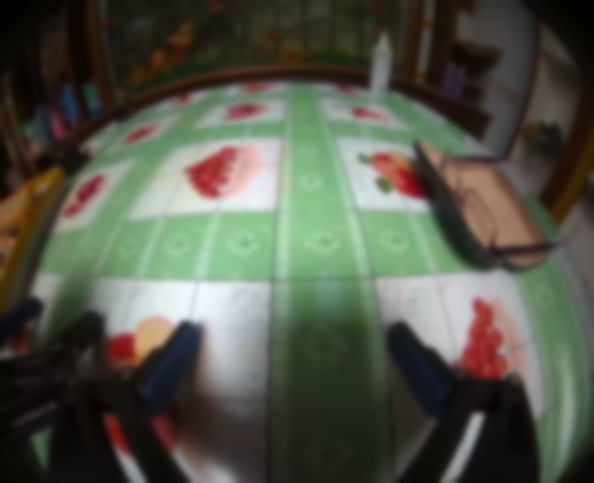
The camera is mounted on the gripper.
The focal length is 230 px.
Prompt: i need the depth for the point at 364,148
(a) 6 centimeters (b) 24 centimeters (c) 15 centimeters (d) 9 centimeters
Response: (b)

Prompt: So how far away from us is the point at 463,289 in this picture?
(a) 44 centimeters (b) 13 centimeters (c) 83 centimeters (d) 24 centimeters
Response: (b)

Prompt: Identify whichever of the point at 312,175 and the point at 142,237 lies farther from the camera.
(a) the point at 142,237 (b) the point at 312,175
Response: (b)

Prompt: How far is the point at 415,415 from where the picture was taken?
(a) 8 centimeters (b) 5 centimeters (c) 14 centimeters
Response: (a)

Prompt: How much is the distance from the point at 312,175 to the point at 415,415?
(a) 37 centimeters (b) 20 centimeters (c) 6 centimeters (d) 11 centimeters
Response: (b)

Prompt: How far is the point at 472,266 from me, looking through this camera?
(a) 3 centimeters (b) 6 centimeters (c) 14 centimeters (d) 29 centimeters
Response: (c)

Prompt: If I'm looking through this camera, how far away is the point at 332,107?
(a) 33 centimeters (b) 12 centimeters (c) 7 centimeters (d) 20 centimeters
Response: (a)

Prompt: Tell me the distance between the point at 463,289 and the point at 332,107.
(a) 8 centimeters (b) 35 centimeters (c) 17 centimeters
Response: (b)

